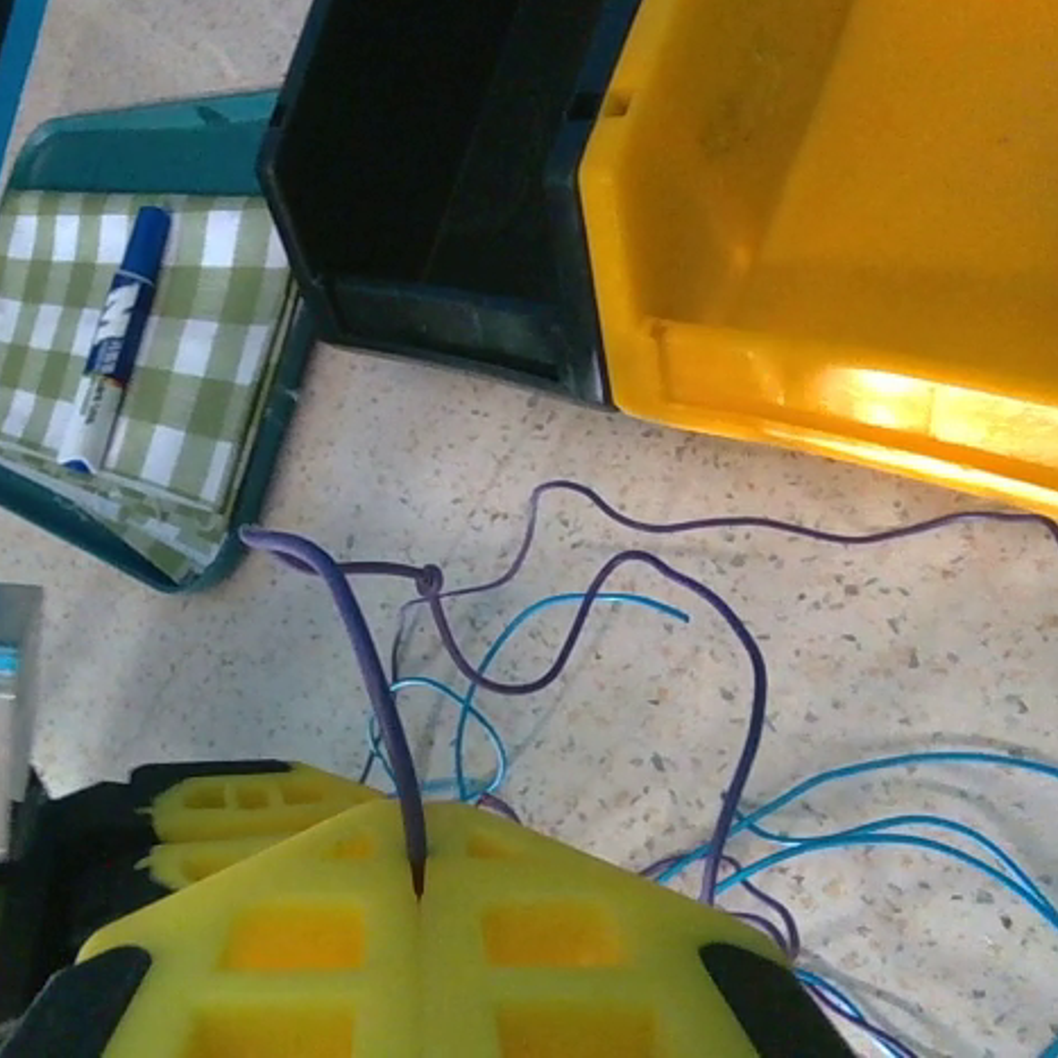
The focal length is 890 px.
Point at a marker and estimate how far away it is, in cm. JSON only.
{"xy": [130, 293], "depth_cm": 41.0}
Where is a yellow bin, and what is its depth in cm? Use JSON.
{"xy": [855, 175], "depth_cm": 23.1}
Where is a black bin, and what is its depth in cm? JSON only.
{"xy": [438, 107], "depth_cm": 30.8}
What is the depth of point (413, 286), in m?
0.268
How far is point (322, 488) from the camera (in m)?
0.338
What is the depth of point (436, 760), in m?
0.282
